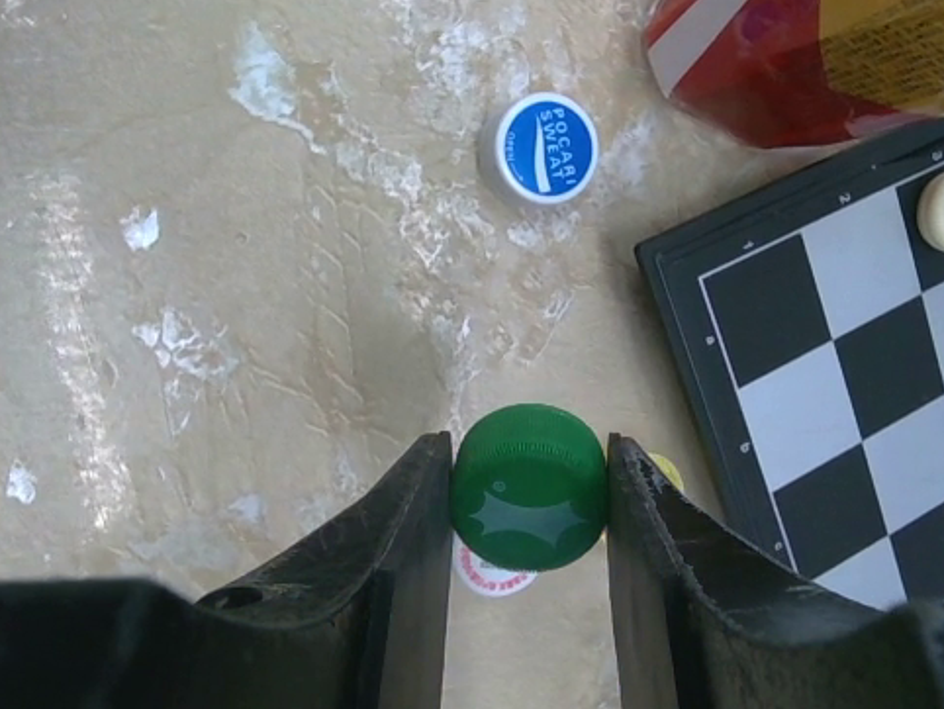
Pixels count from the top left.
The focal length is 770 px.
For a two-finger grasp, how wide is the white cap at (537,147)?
3.2 centimetres.
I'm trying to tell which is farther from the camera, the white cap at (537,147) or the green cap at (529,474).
The white cap.
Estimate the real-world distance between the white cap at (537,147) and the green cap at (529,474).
10.4 centimetres.
